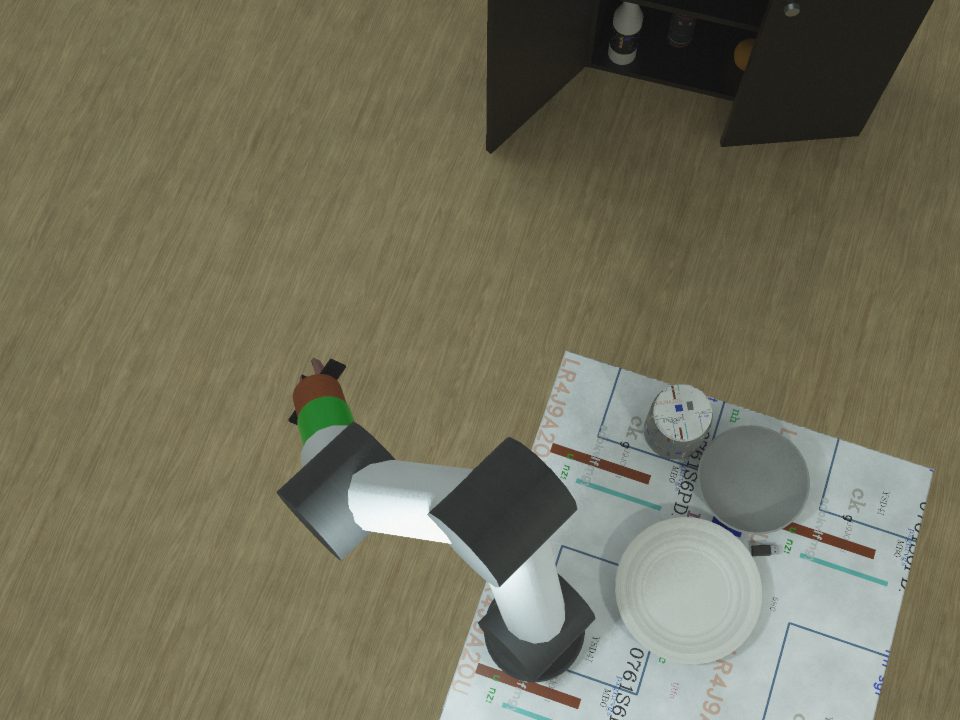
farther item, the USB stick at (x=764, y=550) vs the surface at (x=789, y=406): The surface at (x=789, y=406)
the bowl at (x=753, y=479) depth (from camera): 1.92 metres
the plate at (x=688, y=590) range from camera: 1.87 metres
